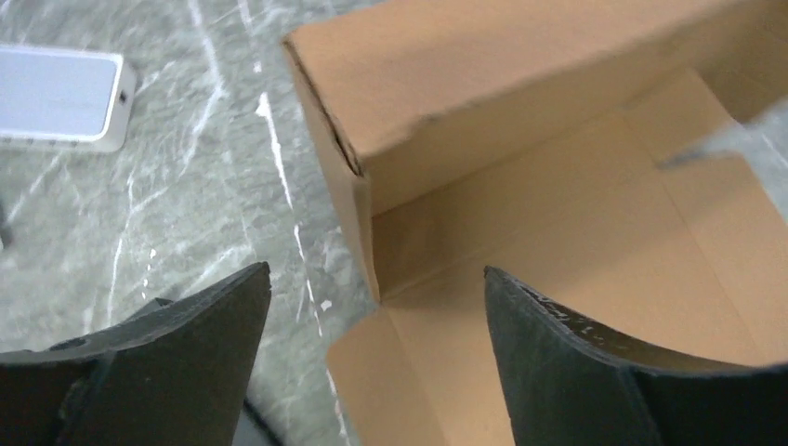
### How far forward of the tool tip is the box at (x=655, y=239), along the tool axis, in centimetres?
12 cm in the pointing direction.

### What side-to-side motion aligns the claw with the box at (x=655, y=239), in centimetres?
Looks like 22 cm right.

